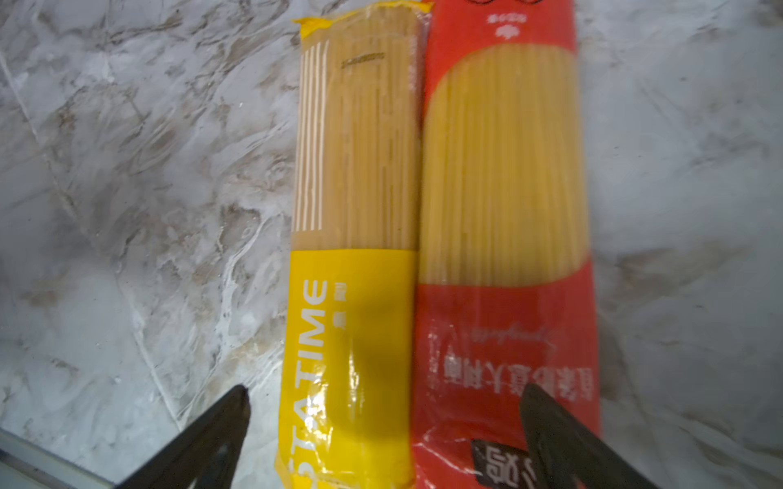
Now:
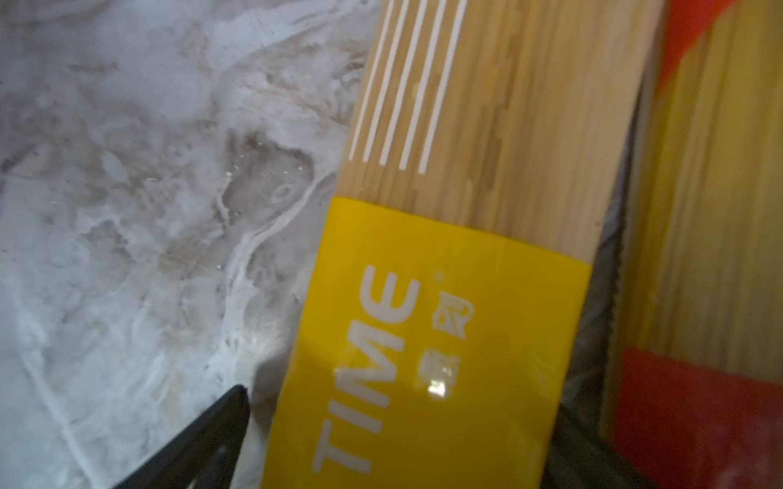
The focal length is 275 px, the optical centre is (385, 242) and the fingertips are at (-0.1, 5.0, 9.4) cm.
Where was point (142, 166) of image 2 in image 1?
[184, 230]
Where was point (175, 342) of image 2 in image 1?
[200, 318]
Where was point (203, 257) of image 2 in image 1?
[211, 271]
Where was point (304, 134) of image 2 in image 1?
[255, 200]
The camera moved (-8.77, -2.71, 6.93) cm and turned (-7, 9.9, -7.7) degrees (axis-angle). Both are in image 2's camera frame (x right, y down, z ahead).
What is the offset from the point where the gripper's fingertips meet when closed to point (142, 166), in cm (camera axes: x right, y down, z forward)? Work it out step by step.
Same point in image 1: (184, 230)
Lens distortion: small
Without the rotation = (184, 230) rotated by (7, -9.9, 7.7) degrees = (101, 155)
Parallax in x = 101 - 142 = -41 px
Pixels from centre = 101 - 385 = -284 px
Depth = (focal length * move right - pixels from centre * move ahead) / parallax = (275 * (-8.77) - (-284) * 6.93) / (-41) = (-2411.75 - (-1968.12)) / (-41) = -443.63 / (-41) = 10.8 cm
Right of the camera ≈ -9.6 cm
Down from the camera ≈ -2.8 cm
Offset = (right, down, depth) - fingertips = (-9.6, -2.8, 10.8) - (-0.1, 5.0, 9.4) = (-9.5, -7.8, 1.4) cm
Would closing now pinch that exact spot? no
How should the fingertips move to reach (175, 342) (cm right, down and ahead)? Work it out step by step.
Same point in image 1: (200, 318)
Lens distortion: small
Without the rotation = (200, 318) rotated by (7, -9.9, 7.7) degrees = (119, 260)
Parallax in y = 260 - 342 = -82 px
Pixels from centre = 260 - 242 = 18 px
Depth = (focal length * move down - pixels from centre * move ahead) / parallax = (275 * (-2.71) - 18 * 6.93) / (-82) = (-745.25 - 124.74) / (-82) = -869.99 / (-82) = 10.6 cm
Right of the camera ≈ -8.1 cm
Down from the camera ≈ 3.6 cm
Offset = (right, down, depth) - fingertips = (-8.1, 3.6, 10.6) - (-0.1, 5.0, 9.4) = (-8.0, -1.4, 1.2) cm
Would closing now pinch that exact spot? no
